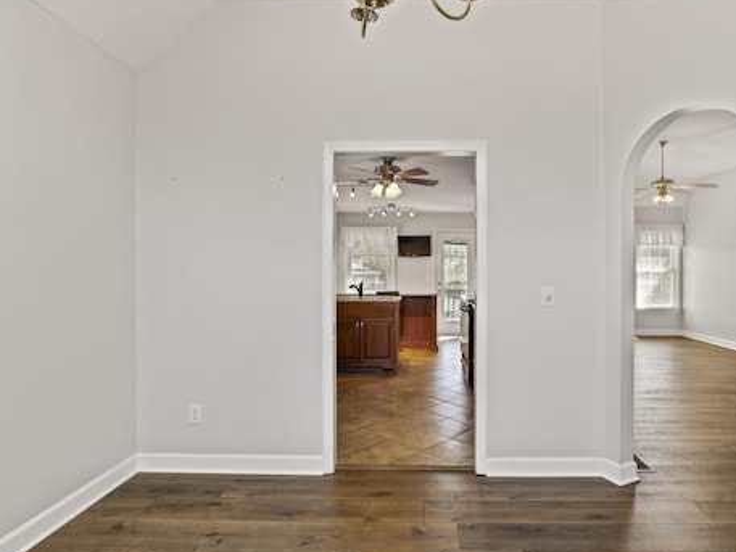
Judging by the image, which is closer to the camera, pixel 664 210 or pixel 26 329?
pixel 26 329

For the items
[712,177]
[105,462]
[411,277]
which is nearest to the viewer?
[105,462]

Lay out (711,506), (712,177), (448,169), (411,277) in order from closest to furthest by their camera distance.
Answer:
(711,506) < (448,169) < (712,177) < (411,277)

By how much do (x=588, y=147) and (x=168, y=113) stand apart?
2.65m

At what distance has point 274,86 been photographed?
312cm

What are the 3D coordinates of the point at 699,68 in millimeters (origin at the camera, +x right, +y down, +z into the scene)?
(1734, -1087, 2312)

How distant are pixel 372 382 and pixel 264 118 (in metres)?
3.43

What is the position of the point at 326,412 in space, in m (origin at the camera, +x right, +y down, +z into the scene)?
(-0.25, 0.87, 3.10)

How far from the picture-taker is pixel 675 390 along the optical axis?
15.6ft

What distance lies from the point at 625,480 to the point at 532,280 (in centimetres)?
132

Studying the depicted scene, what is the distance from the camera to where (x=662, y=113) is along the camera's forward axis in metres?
2.49

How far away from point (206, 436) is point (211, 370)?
42 centimetres

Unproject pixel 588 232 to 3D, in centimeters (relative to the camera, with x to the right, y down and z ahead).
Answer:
(138, -27, 284)

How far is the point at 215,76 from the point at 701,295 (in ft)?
28.2

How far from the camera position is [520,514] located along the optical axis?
2.45 meters

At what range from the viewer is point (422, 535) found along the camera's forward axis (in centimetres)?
232

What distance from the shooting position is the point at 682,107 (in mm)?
2393

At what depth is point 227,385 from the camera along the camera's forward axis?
319 cm

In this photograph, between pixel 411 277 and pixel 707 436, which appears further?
pixel 411 277

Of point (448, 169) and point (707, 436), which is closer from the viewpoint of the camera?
point (707, 436)

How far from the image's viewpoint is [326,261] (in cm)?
309

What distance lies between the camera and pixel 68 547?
95.8 inches

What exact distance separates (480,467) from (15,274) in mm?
2665
